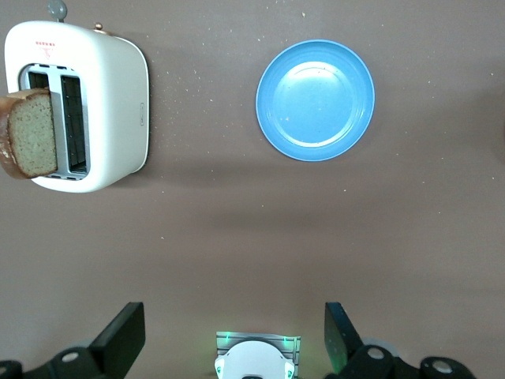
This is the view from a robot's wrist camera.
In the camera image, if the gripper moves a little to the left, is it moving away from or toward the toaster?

Toward

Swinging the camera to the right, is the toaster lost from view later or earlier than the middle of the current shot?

Earlier

